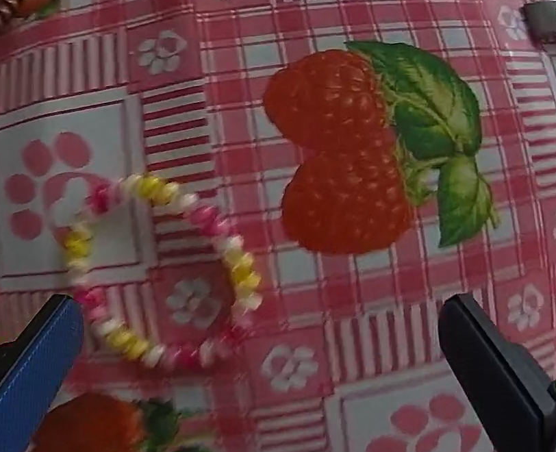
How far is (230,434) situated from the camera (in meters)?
0.15

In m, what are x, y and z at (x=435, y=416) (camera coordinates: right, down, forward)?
(0.063, 0.077, 0.149)

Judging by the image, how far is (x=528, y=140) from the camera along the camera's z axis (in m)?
0.15

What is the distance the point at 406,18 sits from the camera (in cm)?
15.3

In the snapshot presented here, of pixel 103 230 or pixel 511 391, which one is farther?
pixel 103 230

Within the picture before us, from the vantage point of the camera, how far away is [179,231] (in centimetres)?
14.7

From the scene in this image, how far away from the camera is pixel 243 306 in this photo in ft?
0.47

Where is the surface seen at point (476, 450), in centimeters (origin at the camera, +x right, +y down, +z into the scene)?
(8.5, 9.9, 14.9)

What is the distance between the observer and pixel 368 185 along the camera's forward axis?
0.15 metres

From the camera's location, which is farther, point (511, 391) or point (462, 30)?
point (462, 30)

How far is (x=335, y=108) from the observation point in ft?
0.49

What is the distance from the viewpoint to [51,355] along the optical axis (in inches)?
3.59

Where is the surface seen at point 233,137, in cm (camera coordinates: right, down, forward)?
(-1.6, -3.2, 14.9)

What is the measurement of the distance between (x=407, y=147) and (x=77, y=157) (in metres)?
0.12

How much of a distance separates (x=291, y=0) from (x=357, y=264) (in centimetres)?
10.5

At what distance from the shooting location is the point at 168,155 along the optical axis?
0.15 meters

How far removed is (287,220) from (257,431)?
8.1 centimetres

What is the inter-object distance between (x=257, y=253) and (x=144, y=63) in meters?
0.08

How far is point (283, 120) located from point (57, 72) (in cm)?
9.6

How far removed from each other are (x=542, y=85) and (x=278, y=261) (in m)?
0.14
